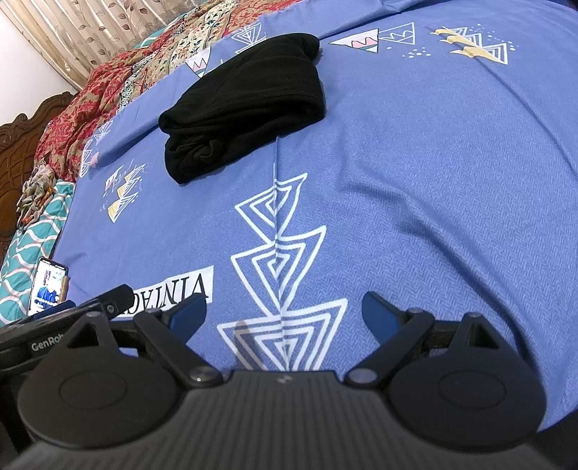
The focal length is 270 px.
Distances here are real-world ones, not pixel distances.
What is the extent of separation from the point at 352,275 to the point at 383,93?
17.8cm

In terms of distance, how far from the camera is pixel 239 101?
23.4 cm

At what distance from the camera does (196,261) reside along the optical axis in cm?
23.7

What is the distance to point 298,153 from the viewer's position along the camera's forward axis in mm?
237

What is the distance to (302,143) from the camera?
24.0cm

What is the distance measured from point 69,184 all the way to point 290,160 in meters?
0.88

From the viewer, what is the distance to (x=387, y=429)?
38 mm

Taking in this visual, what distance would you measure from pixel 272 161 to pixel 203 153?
0.08 meters

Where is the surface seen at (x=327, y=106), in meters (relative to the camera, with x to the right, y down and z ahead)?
(0.047, -0.129, 0.251)

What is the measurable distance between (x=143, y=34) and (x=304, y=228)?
1.15m

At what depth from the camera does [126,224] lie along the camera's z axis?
0.34 metres

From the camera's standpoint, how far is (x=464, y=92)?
0.17 m

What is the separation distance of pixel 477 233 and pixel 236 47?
1.629 feet

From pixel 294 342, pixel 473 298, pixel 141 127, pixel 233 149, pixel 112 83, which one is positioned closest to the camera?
pixel 473 298

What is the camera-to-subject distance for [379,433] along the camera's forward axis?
3.7 cm

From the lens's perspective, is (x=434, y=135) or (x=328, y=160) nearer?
(x=434, y=135)

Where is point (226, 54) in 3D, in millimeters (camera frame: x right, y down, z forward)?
(-108, -344, 430)

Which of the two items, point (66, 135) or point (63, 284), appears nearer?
point (63, 284)

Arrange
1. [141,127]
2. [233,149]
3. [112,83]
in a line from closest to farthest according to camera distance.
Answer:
[233,149], [141,127], [112,83]

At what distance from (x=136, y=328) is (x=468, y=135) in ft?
0.75

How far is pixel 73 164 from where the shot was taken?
26.97 inches

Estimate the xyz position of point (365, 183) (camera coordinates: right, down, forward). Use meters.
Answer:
(0.061, -0.035, 0.187)

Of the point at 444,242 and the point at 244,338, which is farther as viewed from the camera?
the point at 244,338
